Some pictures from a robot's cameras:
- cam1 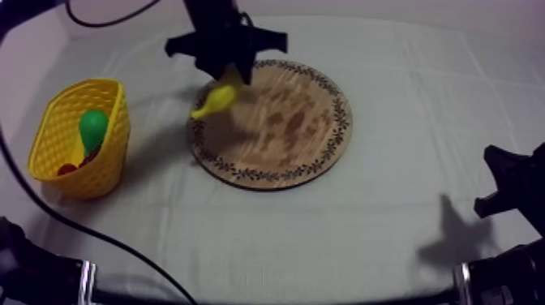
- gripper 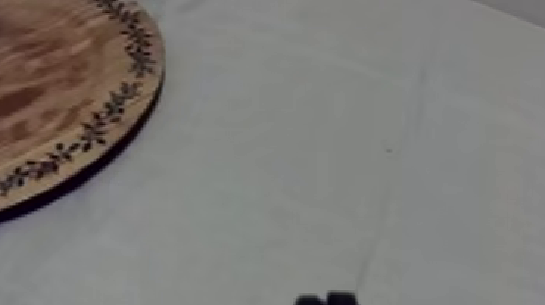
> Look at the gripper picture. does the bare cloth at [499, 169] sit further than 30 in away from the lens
nope
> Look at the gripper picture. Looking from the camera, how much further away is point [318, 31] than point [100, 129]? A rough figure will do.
5 in
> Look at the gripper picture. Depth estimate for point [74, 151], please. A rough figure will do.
14 in
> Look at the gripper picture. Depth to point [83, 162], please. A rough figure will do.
13 in
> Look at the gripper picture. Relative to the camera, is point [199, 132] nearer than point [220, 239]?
nope
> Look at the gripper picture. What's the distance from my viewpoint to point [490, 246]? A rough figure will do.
13 in
